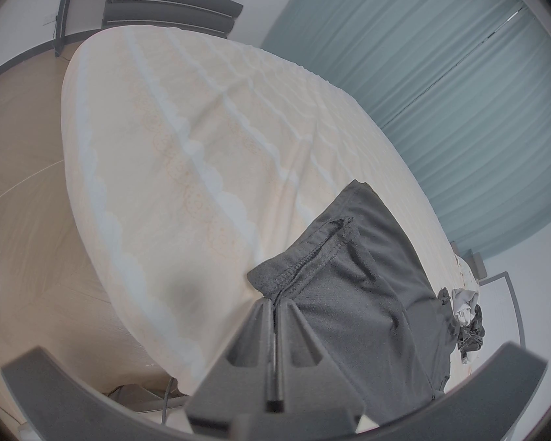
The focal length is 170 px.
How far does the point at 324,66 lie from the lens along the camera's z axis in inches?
51.09

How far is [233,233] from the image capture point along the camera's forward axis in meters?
0.11

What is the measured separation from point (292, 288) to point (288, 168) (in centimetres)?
11.8

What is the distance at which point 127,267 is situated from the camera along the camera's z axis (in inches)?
2.69

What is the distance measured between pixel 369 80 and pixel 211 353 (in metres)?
1.92

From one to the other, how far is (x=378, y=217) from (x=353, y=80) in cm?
174.4

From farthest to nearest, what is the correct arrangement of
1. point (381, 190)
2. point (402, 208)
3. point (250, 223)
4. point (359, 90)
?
point (359, 90) > point (402, 208) > point (381, 190) > point (250, 223)

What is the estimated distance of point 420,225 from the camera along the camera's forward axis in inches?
17.80

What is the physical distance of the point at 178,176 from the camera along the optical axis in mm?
101

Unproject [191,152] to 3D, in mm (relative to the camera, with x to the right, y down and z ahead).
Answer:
(-63, -51, 115)

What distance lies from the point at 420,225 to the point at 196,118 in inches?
25.31

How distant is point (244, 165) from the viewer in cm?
14.1

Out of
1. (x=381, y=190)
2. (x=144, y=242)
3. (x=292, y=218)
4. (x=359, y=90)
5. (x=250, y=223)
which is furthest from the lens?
(x=359, y=90)

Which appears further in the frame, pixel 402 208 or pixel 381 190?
pixel 402 208

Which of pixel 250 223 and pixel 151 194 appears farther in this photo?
pixel 250 223

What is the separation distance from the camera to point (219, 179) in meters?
0.12

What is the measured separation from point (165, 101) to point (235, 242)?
0.483 ft

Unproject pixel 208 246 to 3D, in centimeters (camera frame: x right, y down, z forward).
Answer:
(-4.0, 1.5, 9.7)

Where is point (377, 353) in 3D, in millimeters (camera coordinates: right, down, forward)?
(101, 132, 128)

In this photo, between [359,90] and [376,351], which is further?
[359,90]

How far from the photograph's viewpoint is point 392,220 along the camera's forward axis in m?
0.24

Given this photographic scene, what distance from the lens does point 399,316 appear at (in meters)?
0.15
